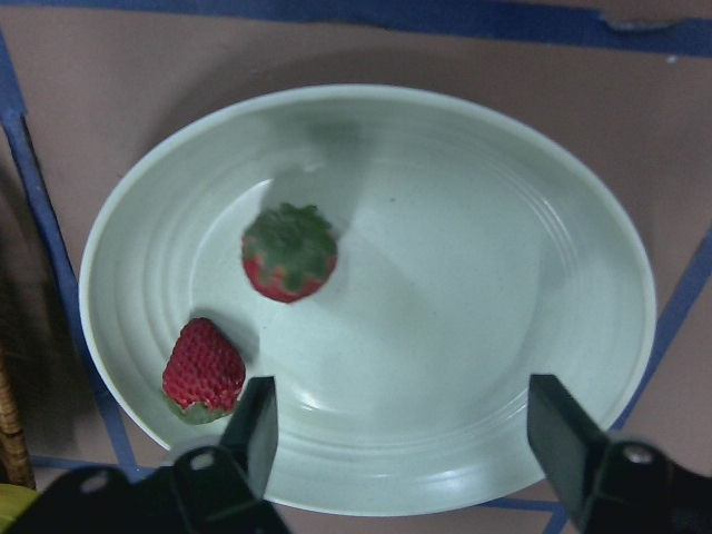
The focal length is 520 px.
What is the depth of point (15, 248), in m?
0.196
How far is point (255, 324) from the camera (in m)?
0.202
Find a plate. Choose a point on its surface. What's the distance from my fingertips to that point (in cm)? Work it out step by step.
Where the fingertips would meet: pixel (402, 391), depth ≈ 15.9 cm
Plate: pixel (493, 267), depth ≈ 18.0 cm
Ahead = object depth − fingertip depth = 18.0 − 15.9 = 2.1 cm
Right of the fingertips ≈ 3.3 cm
Down from the fingertips ≈ -3.8 cm
Distance = √(ahead² + right² + down²) = √(2.1² + 3.3² + (-3.8)²) = 5.5 cm
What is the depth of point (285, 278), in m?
0.170
